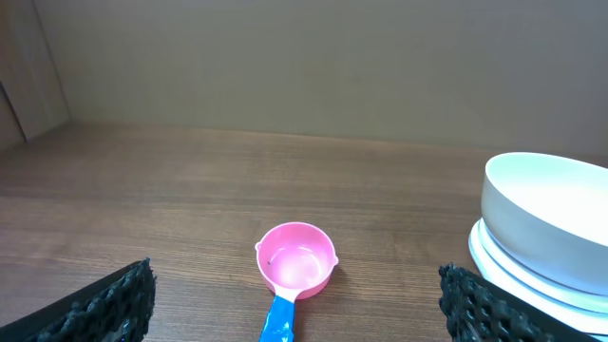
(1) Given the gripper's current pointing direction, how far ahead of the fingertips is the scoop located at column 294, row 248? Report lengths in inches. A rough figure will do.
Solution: 7 in
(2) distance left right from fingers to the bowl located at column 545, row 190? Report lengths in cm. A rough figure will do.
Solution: 28 cm to the right
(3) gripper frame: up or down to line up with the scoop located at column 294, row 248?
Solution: down
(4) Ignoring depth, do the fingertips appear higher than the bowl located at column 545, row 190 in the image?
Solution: no
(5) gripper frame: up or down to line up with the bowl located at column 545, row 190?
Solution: down
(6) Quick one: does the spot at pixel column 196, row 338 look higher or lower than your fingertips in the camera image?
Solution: lower
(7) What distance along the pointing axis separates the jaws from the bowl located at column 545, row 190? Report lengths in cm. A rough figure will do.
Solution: 24 cm
